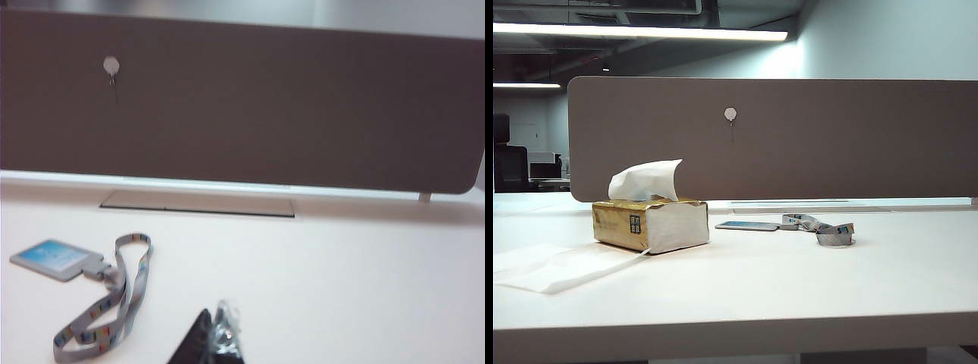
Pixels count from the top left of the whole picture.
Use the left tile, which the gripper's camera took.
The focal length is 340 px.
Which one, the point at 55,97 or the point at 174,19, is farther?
the point at 55,97

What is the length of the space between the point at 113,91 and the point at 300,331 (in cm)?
57.0

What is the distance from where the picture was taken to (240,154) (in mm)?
739

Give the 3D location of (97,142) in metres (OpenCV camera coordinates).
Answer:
(-0.316, -0.082, 0.731)

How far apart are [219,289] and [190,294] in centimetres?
3.6

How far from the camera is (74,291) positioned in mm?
412

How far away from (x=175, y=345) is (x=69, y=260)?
0.714 ft

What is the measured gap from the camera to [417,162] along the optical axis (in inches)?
29.30

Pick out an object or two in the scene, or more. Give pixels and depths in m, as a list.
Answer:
- tabletop [341, 280]: 0.466 m
- lanyard [106, 311]: 0.379 m
- ID card [51, 258]: 0.467 m

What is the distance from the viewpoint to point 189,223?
1.987ft

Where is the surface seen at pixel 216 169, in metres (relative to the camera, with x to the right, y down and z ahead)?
(-0.065, -0.023, 0.752)

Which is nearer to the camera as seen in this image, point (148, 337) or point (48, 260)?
point (148, 337)

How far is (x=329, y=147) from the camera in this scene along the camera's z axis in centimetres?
73.4

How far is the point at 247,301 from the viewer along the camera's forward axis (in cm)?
41.2

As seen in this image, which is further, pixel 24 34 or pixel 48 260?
pixel 24 34

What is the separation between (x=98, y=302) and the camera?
375mm

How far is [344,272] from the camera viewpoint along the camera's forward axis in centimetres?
48.7

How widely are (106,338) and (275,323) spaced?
173mm
